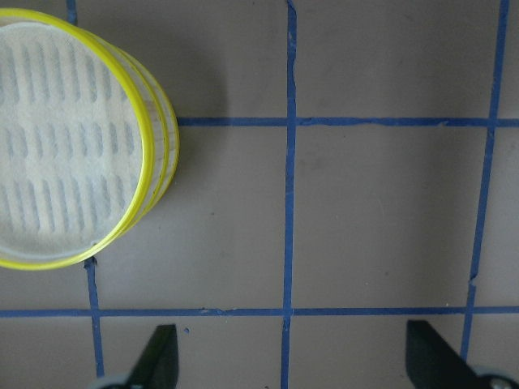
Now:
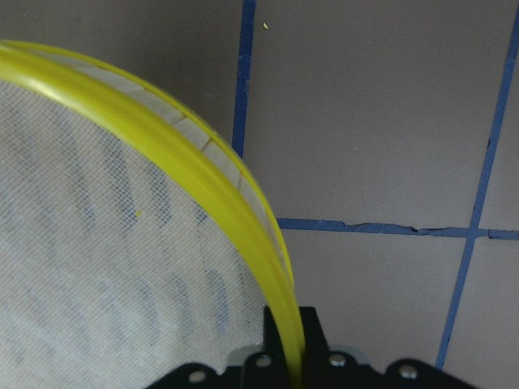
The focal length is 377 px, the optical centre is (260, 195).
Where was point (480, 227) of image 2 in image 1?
out of view
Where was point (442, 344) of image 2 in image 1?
out of view
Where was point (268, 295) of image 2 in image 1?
moved
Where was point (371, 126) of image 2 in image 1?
out of view
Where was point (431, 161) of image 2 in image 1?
out of view
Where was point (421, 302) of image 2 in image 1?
out of view
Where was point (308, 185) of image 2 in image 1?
out of view
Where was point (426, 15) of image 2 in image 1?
out of view
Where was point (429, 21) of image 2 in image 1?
out of view
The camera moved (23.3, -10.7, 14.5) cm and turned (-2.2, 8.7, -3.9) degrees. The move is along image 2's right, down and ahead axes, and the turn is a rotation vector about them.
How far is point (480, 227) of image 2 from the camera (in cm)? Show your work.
In image 1: out of view, so can't triangulate
Depth by eye ≈ 36.3 cm
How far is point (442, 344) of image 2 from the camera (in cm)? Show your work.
In image 1: out of view, so can't triangulate
Depth by eye ≈ 39.2 cm
